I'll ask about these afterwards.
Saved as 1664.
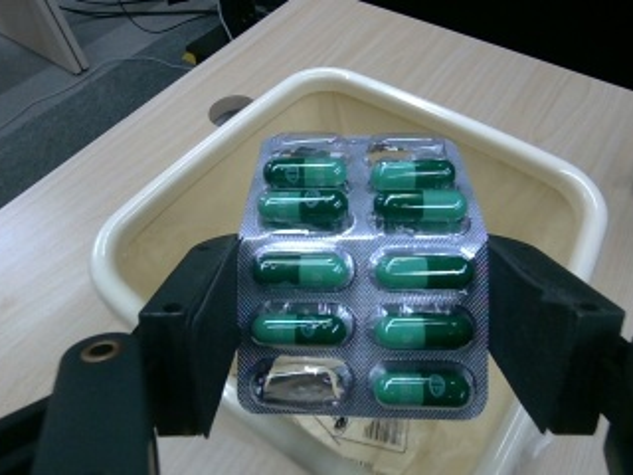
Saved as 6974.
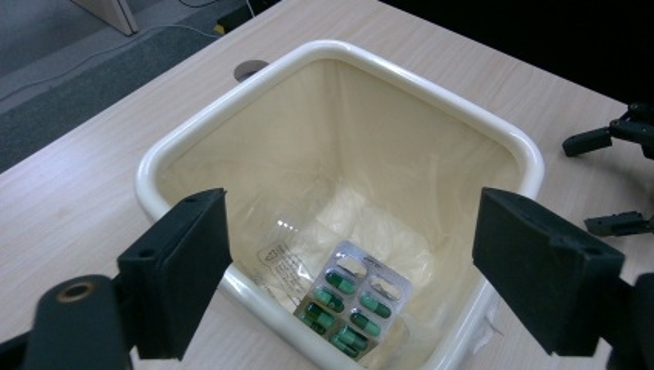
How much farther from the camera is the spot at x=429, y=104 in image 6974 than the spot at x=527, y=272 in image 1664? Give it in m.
0.117 meters.

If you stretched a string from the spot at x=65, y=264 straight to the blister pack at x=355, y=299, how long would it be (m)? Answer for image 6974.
0.244 meters.

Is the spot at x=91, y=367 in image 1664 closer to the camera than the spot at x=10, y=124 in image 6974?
Yep.

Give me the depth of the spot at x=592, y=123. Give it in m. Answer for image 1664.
0.402 meters.

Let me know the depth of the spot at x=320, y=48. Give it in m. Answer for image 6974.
0.208 meters.

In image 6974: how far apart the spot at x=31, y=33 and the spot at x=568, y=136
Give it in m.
1.987 meters.

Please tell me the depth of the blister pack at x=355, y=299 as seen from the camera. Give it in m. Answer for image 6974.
0.204 meters.

